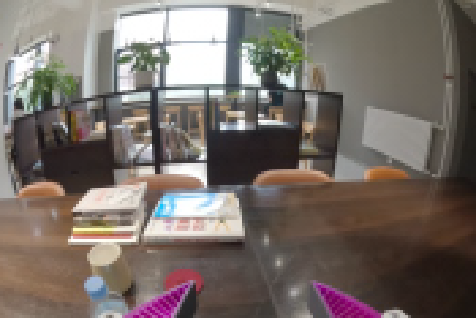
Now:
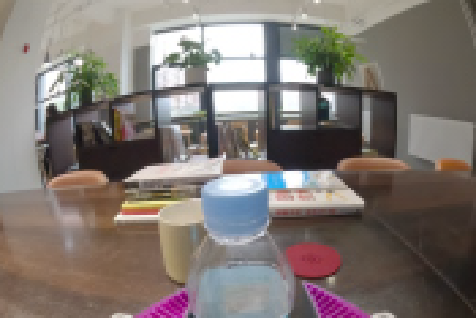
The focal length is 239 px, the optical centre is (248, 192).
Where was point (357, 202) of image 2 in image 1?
[238, 233]
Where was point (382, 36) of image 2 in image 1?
[347, 27]
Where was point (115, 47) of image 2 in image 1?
[81, 32]
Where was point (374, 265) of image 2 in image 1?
[225, 291]
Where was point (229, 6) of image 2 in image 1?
out of view
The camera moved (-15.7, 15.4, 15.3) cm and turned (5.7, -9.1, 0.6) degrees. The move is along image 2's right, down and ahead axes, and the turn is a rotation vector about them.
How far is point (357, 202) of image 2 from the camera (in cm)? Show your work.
Match in image 1: (238, 233)
Lens distortion: too large to triangulate
Estimated depth ≈ 47.4 cm
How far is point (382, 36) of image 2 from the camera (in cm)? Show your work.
Match in image 1: (347, 27)
Lens distortion: too large to triangulate
Estimated depth ≈ 344.7 cm
